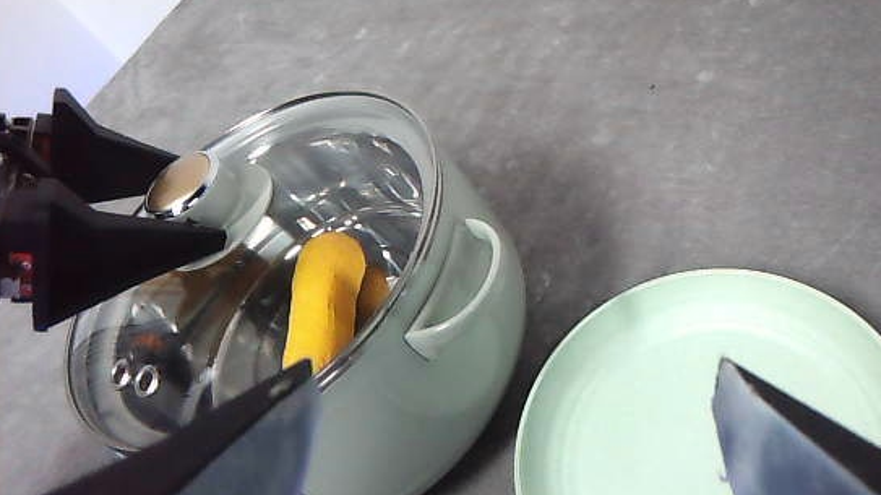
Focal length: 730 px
* **lateral correction for the corn (m; positive means left):** 0.114
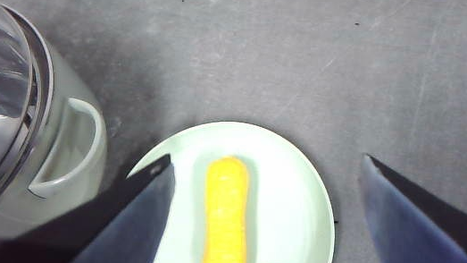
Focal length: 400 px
* **lateral correction for the corn (m; count left as positive):** 0.034
